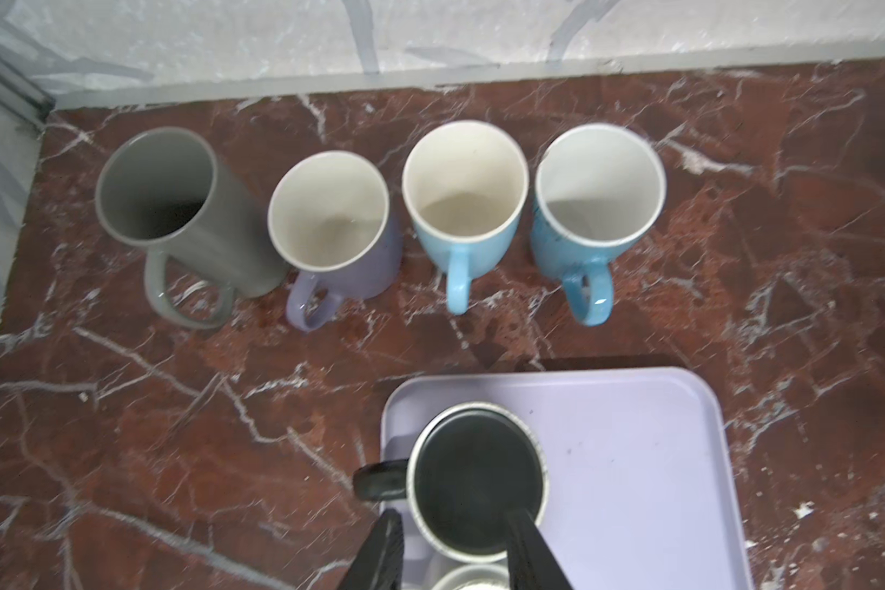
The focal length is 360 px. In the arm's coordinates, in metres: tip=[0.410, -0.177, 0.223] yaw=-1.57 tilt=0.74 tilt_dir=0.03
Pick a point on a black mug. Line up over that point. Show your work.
Black mug: pixel (472, 474)
Going straight down, the gripper lands at: (456, 479)
Error right in the image: about 0.009 m
Error up in the image: about 0.002 m
Image right, in the arm's axes = (cos(yaw), sin(yaw)) = (cos(-1.57), sin(-1.57)) = (0.001, -1.000)
Image up, in the arm's axes = (-sin(yaw), cos(yaw)) = (1.000, 0.001)
Move = error right * image right + error up * image up = 0.009 * (0.001, -1.000) + 0.002 * (1.000, 0.001) = (0.002, -0.009) m
New position = tip + move = (0.410, -0.177) + (0.002, -0.009) = (0.412, -0.186) m
Distance to move = sqrt(0.002^2 + (-0.009)^2) = 0.009 m
Already lined up (within 0.02 m)? 0.009 < 0.02, so yes
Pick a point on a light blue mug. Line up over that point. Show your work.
Light blue mug: pixel (602, 172)
Going straight down, the gripper lands at: (456, 479)
Error right in the image: about 0.107 m
Error up in the image: about 0.190 m
Image right, in the arm's axes = (cos(yaw), sin(yaw)) = (cos(-1.57), sin(-1.57)) = (0.001, -1.000)
Image up, in the arm's axes = (-sin(yaw), cos(yaw)) = (1.000, 0.001)
Move = error right * image right + error up * image up = 0.107 * (0.001, -1.000) + 0.190 * (1.000, 0.001) = (0.190, -0.107) m
New position = tip + move = (0.410, -0.177) + (0.190, -0.107) = (0.600, -0.284) m
Distance to move = sqrt(0.190^2 + (-0.107)^2) = 0.218 m
Already lined up (within 0.02 m)? 0.218 >= 0.02, so no
